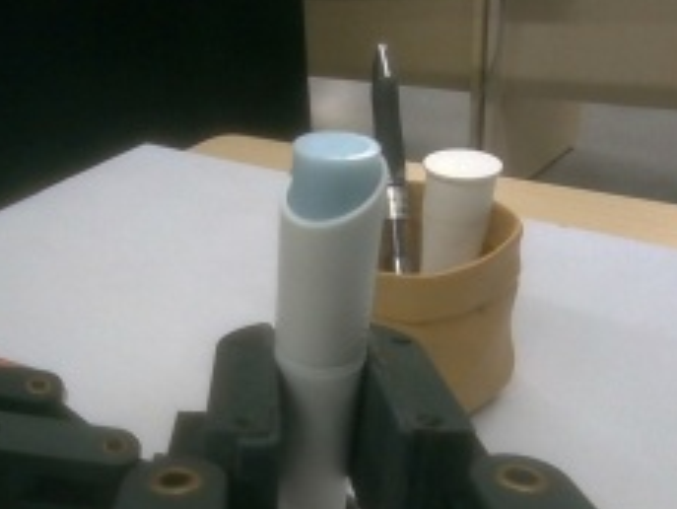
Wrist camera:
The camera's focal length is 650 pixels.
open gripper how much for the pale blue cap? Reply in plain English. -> roughly 1.0 cm
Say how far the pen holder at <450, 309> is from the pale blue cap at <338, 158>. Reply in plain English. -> Close to 15.7 cm.
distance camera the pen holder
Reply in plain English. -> That's 21.8 cm.
